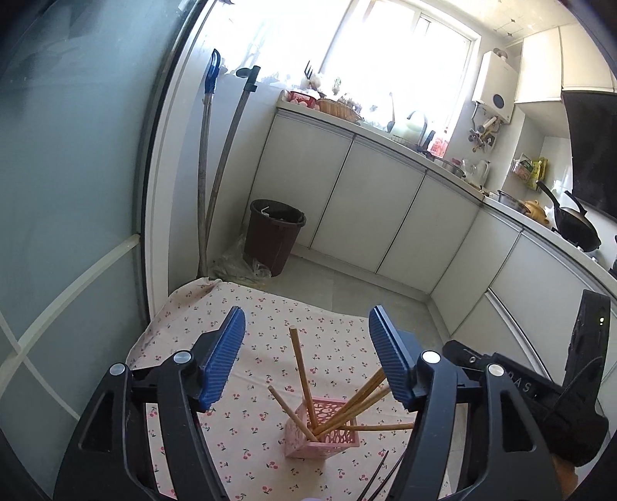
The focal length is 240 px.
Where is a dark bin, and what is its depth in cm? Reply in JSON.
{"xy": [275, 223], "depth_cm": 95.5}
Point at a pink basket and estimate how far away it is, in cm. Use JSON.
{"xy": [299, 446], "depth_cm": 22.6}
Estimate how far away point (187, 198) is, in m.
0.57
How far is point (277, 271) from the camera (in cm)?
111.2
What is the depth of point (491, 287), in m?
0.84
